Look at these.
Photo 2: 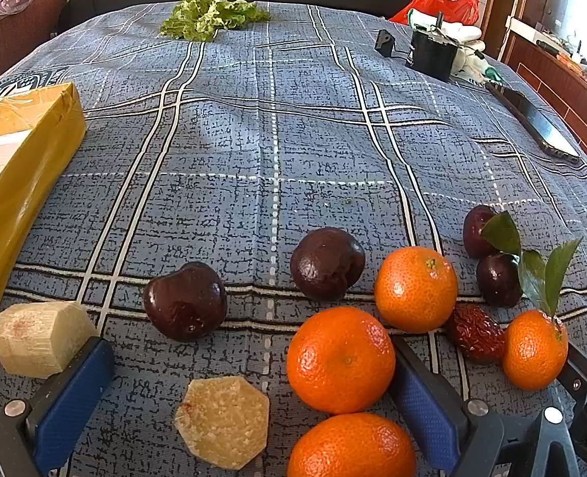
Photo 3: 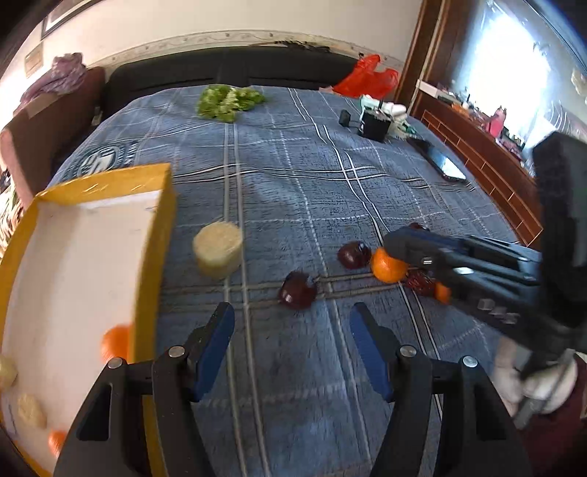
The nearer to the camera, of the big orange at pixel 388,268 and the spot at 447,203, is the big orange at pixel 388,268.
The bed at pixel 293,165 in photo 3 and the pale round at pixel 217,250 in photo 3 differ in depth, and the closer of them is the pale round.
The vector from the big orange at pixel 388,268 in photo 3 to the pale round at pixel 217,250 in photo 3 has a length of 5 inches.
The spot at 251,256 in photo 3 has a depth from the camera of 7 inches.
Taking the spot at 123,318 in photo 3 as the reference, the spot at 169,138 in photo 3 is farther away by 6 inches.
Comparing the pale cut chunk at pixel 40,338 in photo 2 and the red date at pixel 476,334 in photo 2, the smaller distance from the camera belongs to the pale cut chunk.
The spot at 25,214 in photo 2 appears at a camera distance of 5 inches.
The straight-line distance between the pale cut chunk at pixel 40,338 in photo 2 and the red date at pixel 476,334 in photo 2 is 6 inches.
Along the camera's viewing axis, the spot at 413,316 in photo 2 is 4 inches out.
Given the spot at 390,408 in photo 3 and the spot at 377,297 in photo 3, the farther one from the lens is the spot at 377,297 in photo 3.
